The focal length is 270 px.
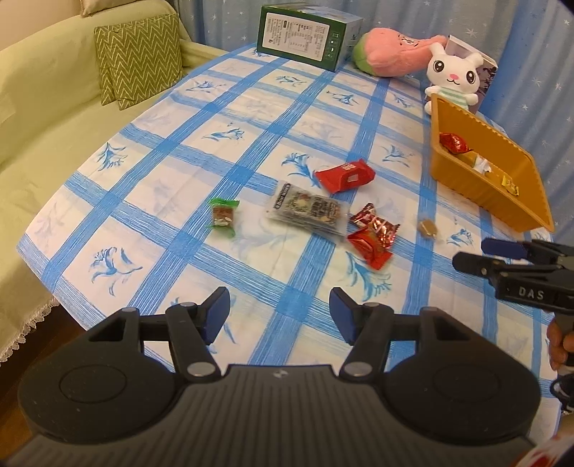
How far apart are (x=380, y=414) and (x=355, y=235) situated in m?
0.230

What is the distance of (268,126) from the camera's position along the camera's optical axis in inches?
14.84

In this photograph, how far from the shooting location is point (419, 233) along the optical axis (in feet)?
0.980

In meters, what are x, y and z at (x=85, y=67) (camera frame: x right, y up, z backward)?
(-0.846, 0.697, -0.774)

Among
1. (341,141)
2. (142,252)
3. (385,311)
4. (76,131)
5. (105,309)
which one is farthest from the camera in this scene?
(76,131)

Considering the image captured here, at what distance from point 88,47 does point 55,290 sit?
3.762 feet

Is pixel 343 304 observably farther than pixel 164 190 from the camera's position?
No

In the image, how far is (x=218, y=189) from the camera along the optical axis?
11.76 inches

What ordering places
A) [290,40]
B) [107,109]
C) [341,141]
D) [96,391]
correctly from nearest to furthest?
1. [96,391]
2. [341,141]
3. [290,40]
4. [107,109]

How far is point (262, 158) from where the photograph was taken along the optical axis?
1.102ft

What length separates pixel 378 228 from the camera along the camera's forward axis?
277 millimetres

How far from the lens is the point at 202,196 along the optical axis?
0.952ft

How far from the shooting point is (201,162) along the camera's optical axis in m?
0.319

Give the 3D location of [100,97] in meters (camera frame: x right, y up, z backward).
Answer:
(-0.845, 0.609, -0.941)

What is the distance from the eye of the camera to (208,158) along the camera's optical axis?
32.5 cm

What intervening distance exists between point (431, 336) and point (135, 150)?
378 mm

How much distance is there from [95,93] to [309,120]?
1.126 m

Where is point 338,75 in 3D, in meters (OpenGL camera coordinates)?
(0.133, 0.346, -0.529)

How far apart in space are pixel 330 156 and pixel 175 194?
8.24 inches

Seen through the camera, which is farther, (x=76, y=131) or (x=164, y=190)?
(x=76, y=131)

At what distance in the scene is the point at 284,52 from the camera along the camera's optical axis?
53.9 cm

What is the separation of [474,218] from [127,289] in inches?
18.13
